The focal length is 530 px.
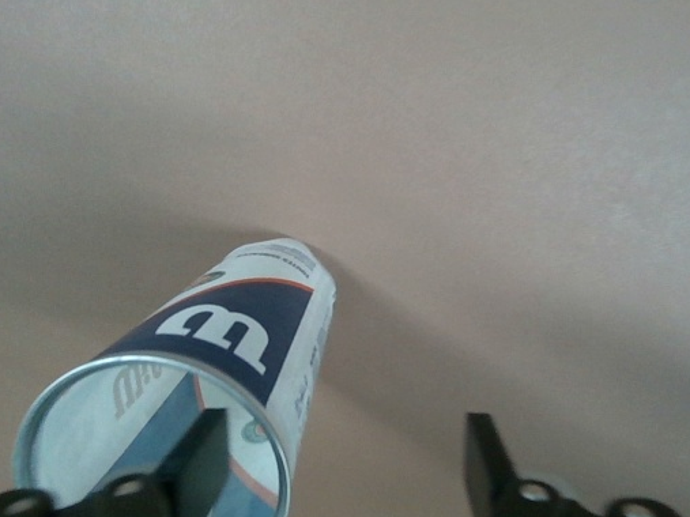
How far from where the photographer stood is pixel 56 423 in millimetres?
149

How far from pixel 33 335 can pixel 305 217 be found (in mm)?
202

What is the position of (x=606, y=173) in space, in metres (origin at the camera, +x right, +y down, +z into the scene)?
(0.165, -0.054, 0.322)

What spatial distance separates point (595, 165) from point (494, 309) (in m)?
0.11

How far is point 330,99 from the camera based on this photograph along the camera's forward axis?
0.32 m

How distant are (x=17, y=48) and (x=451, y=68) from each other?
263 millimetres

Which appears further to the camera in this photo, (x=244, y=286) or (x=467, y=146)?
(x=467, y=146)

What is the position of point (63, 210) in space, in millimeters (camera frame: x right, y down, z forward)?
(-180, -31, 348)

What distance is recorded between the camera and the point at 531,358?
350 millimetres

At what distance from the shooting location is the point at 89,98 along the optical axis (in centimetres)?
33.3

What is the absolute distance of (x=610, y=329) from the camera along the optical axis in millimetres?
343

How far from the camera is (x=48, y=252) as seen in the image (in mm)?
355

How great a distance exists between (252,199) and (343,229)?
6.1cm

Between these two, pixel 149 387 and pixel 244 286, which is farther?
pixel 244 286

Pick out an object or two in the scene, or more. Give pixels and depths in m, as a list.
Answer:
- tennis can (219, 385): 0.143 m

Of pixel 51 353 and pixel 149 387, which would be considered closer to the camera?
pixel 149 387

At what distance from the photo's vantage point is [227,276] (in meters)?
0.22

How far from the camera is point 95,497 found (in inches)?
4.49
